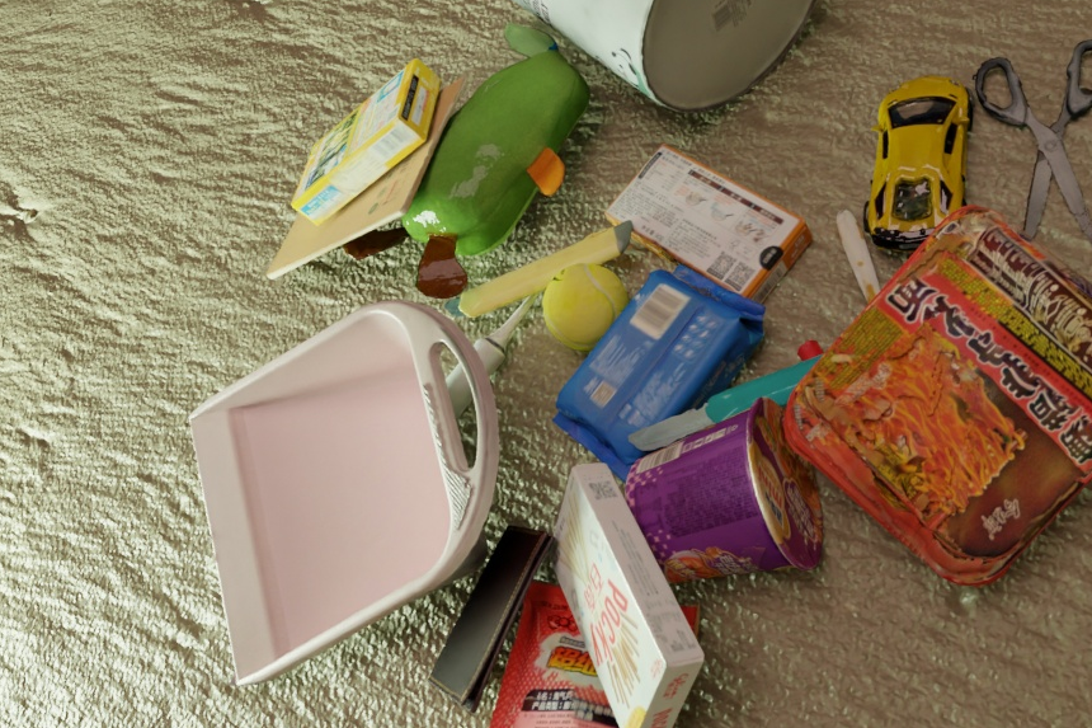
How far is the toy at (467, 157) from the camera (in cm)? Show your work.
Opposite edges: (575, 69), (415, 284)
Real size ≈ 21.8 cm
Size in the image = √((575 − 415)² + (284 − 69)²) = 268 px
Focal length ≈ 1170 px
Distance from the camera = focal length × real size / size in the image = 1170 × 21.8 / 268 = 95.2 cm
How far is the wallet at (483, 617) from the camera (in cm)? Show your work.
Opposite edges: (529, 528), (452, 699)
Real size ≈ 12.6 cm
Size in the image = √((529 − 452)² + (699 − 528)²) = 188 px
Distance from the camera = focal length × real size / size in the image = 1170 × 12.6 / 188 = 78.4 cm
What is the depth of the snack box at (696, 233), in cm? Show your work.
Opposite edges: (631, 179), (791, 267)
Real size ≈ 13.9 cm
Size in the image = √((791 − 631)² + (267 − 179)²) = 183 px
Distance from the camera = focal length × real size / size in the image = 1170 × 13.9 / 183 = 88.9 cm
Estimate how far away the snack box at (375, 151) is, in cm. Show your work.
Opposite edges: (292, 208), (440, 82)
Real size ≈ 16.1 cm
Size in the image = √((440 − 292)² + (208 − 82)²) = 194 px
Distance from the camera = focal length × real size / size in the image = 1170 × 16.1 / 194 = 97.1 cm
